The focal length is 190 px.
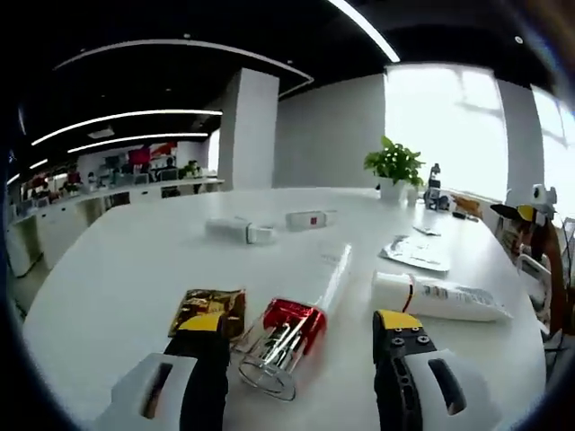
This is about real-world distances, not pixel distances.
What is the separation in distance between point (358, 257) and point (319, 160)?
3.066 meters

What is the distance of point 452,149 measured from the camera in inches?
59.53

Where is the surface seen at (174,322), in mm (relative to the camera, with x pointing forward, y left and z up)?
(121, 102, -81)

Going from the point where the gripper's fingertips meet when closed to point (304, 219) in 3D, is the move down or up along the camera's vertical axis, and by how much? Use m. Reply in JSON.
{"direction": "up", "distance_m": 0.064}

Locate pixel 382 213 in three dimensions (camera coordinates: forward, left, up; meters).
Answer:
(0.609, -0.294, 0.045)

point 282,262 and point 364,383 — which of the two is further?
point 282,262

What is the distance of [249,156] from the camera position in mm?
2648

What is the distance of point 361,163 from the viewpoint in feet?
8.191

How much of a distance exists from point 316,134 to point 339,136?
1.653ft

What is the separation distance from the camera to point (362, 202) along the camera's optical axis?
2.675 ft

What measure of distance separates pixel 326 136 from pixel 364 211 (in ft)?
8.841

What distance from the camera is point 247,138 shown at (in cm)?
254.3

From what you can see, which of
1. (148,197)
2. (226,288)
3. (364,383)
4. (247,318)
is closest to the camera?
(364,383)

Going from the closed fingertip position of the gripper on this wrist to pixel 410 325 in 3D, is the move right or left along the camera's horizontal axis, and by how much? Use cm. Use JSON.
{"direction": "right", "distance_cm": 6.4}

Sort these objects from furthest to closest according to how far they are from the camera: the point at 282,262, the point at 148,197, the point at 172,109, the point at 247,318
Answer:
the point at 172,109 > the point at 148,197 > the point at 282,262 > the point at 247,318

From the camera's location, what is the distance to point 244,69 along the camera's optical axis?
6.929 ft

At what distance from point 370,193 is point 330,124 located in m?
2.055

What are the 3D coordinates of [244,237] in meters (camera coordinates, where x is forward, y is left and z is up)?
(0.305, 0.085, -0.018)

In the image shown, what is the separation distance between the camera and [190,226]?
37.6 cm

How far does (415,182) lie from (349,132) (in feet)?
6.543

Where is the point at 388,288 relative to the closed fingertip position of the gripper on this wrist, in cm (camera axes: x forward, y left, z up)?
(2.0, -8.2, -0.3)

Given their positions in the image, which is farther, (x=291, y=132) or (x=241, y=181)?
(x=291, y=132)

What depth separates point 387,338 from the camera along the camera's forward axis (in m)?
0.075

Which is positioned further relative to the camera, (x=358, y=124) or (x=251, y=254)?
(x=358, y=124)

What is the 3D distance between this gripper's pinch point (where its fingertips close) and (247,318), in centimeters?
5.2

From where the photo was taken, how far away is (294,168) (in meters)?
3.611

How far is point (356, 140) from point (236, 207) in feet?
8.132
